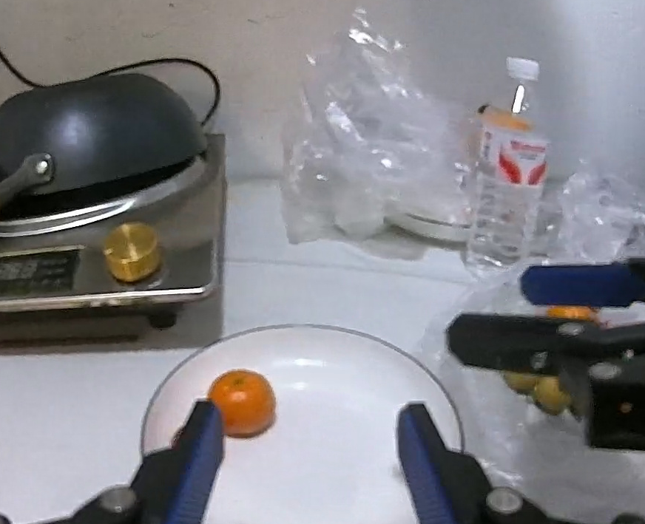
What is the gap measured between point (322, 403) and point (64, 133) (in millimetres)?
340

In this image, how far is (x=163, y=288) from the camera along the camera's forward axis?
289 millimetres

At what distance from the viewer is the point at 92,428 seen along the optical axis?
0.824 ft

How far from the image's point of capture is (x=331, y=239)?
0.514 metres

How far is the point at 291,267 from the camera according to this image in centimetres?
45.6

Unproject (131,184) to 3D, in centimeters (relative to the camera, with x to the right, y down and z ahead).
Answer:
(-17.8, -7.6, 39.5)

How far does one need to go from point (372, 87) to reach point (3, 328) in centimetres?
40.2

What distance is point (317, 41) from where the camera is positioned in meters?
0.629

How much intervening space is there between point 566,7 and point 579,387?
2.669ft

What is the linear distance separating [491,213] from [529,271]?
0.243 metres

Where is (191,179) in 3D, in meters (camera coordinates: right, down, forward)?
(-0.129, -0.083, 0.430)

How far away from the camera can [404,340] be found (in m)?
0.354

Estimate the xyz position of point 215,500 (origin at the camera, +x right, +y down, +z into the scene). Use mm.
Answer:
(-55, 124, 208)

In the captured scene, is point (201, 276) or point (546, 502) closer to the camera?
point (546, 502)

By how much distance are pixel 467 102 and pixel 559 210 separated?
0.379 m

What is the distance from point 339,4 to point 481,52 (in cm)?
24.2

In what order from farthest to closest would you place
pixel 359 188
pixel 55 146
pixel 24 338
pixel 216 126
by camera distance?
pixel 216 126
pixel 359 188
pixel 55 146
pixel 24 338

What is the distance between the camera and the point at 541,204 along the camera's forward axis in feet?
1.349

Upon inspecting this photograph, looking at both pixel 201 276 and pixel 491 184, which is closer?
pixel 201 276

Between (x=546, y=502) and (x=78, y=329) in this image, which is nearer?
(x=546, y=502)

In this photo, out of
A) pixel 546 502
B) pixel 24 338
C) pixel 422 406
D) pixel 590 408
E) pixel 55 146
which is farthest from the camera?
pixel 55 146

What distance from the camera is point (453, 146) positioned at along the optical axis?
1.423ft

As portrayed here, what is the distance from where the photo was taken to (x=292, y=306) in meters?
0.391
